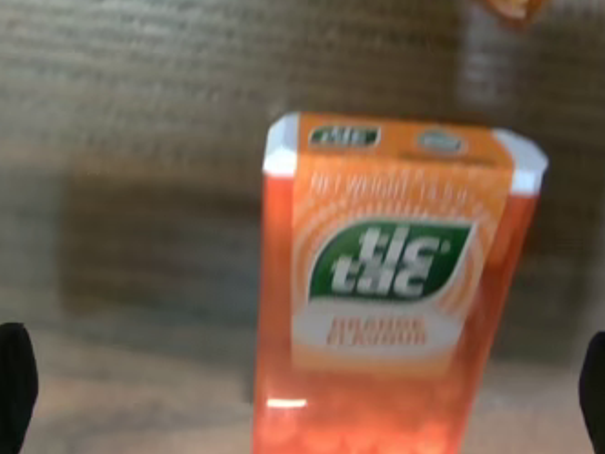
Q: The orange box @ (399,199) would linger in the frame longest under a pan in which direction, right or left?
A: right
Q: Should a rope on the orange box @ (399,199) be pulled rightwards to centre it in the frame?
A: no
